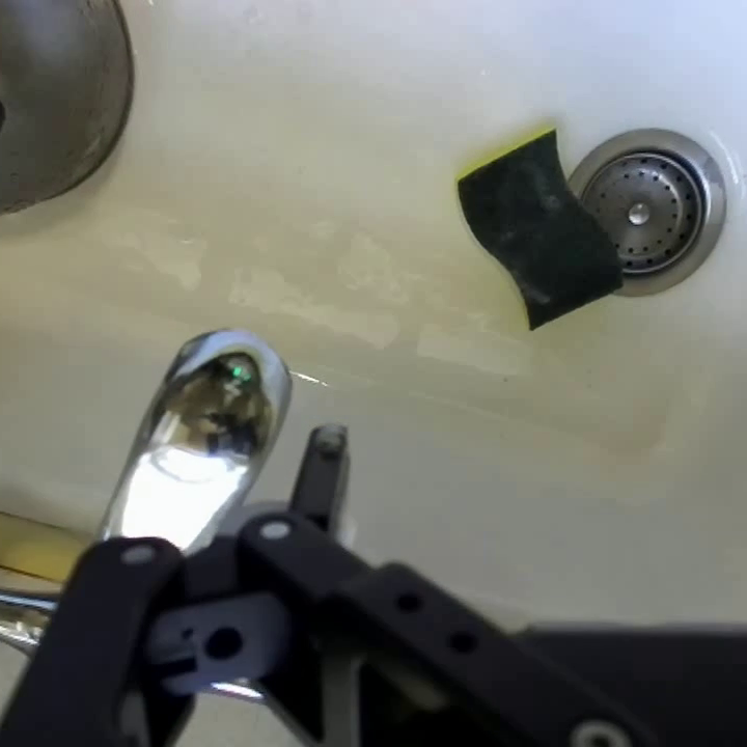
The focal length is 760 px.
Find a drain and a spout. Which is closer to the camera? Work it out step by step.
Drain: pixel (653, 208), depth ≈ 51.6 cm
Spout: pixel (210, 425), depth ≈ 16.5 cm
Compare the depths: 16.5 < 51.6
Answer: spout
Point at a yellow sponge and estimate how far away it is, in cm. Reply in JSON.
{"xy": [542, 234], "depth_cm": 51.9}
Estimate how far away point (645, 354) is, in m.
0.548
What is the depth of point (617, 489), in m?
0.566
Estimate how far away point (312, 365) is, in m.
0.551
